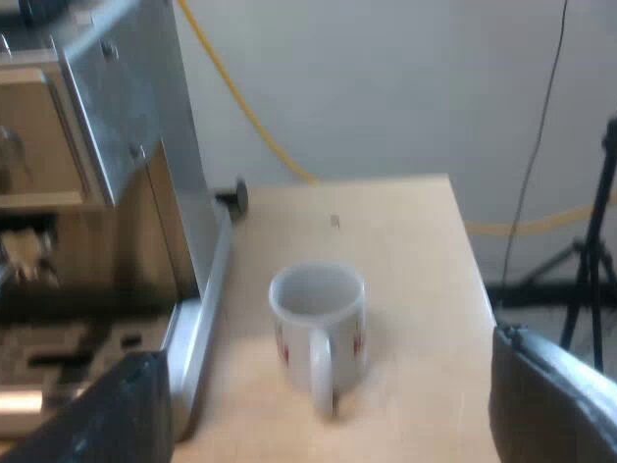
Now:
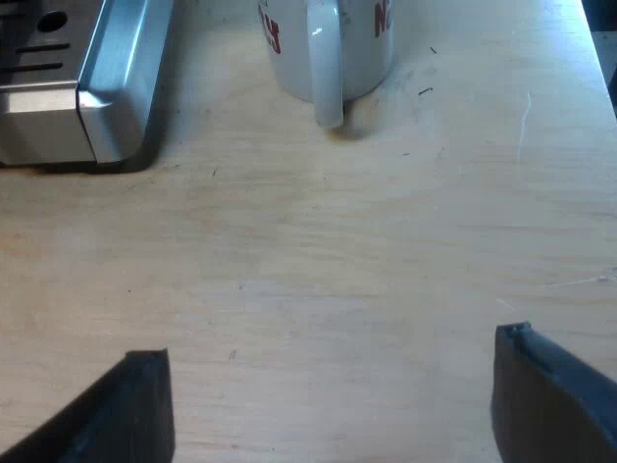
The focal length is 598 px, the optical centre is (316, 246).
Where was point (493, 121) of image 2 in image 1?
[438, 413]
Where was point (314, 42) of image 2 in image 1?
[314, 365]
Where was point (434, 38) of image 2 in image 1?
[394, 349]
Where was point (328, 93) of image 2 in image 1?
[322, 394]
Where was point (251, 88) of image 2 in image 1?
[265, 383]
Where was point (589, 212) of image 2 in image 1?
out of view
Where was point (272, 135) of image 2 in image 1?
[280, 419]
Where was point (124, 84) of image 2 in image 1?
[181, 385]
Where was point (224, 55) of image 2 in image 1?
[246, 357]
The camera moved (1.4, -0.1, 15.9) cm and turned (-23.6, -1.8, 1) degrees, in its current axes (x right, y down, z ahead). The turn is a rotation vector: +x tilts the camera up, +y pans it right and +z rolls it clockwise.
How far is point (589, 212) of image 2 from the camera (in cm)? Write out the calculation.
Match in image 1: out of view, so can't triangulate
Depth ≈ 32.3 cm
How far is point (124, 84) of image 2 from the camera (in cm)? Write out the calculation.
Match in image 1: (181, 385)
Lens distortion: small
Corrected for the turn = (181, 385) rotated by (23.6, 1.8, -1) degrees = (202, 137)
Shift in x = 202 - 124 = 78 px
Pixels from centre = 202 - 316 = -114 px
Depth = (focal length · move right - pixels from centre · move ahead) / shift = (598 · 1.4 - (-114) · 15.9) / 78 = (837.2 - (-1812.6)) / 78 = 2649.8 / 78 = 34.0 cm
